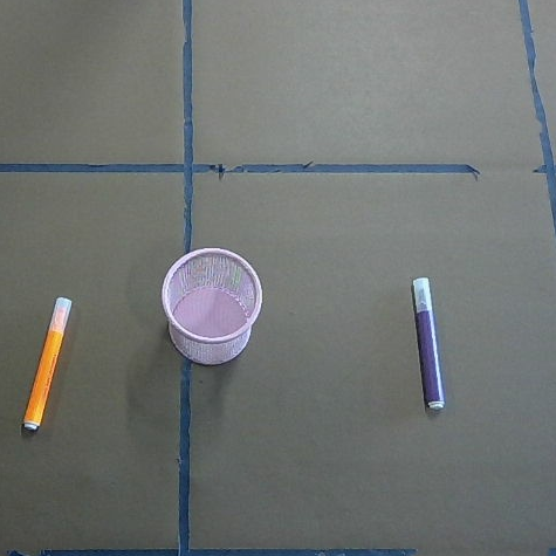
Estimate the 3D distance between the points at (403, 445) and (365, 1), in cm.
52.5
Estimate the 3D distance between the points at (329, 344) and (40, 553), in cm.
34.2
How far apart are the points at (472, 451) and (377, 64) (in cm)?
44.6
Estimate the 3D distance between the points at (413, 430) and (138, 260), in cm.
32.6
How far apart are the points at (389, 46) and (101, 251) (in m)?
0.419
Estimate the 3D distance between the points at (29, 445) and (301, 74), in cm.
50.6
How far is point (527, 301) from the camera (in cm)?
85.3
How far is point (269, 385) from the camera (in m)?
0.815
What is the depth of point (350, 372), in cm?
81.8
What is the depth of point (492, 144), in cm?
91.6
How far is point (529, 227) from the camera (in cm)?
87.8
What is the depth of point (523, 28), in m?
0.972
